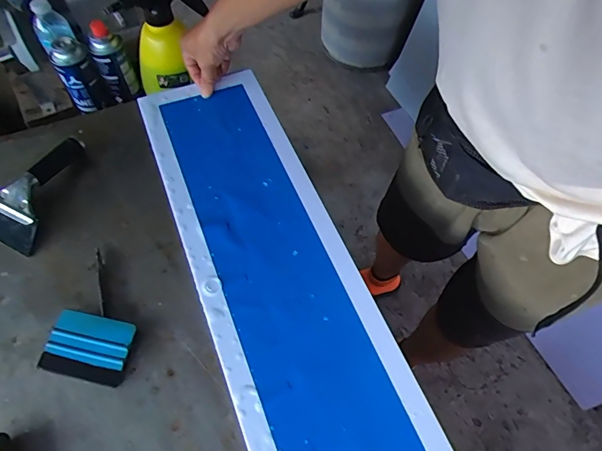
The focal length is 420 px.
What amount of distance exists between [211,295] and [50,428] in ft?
0.712

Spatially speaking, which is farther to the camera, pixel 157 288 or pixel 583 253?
pixel 157 288

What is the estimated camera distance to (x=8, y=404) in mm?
461

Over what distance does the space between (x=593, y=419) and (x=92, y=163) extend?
1.383 metres

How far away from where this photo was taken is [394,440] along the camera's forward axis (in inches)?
17.42

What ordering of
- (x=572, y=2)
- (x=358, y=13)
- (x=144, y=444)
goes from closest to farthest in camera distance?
(x=572, y=2)
(x=144, y=444)
(x=358, y=13)

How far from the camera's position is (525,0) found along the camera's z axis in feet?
0.886

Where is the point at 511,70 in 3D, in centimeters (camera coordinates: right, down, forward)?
(16.0, -11.8, 31.7)

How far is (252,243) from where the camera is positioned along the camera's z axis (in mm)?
561

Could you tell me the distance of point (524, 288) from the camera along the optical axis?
557 millimetres

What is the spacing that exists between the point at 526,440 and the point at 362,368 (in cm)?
93.1

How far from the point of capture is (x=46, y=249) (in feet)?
1.787

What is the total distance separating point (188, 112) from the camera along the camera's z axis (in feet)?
2.218

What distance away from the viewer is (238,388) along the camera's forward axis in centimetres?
46.5

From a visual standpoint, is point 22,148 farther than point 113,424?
Yes

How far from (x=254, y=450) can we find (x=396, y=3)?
5.370 feet

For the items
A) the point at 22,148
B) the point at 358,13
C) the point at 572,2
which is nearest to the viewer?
the point at 572,2

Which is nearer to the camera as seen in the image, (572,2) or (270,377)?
(572,2)

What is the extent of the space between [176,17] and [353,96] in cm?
113.6

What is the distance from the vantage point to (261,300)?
521 millimetres

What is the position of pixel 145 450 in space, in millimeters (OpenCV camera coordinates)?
(-164, 237, 437)

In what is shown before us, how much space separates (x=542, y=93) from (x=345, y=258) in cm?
31.4

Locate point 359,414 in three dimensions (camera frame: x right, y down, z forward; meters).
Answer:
(0.064, 0.207, 0.455)
